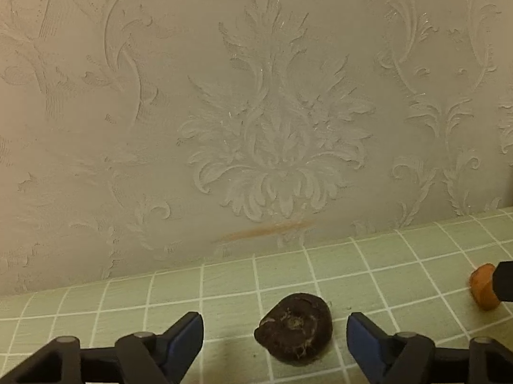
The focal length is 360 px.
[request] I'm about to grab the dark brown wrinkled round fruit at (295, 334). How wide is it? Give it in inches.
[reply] ~1.6 inches
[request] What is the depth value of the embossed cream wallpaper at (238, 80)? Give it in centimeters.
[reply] ~21.7 centimeters
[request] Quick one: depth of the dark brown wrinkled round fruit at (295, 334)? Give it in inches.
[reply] ~6.8 inches
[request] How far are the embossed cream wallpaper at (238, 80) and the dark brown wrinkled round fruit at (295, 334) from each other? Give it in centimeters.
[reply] ~16.1 centimeters
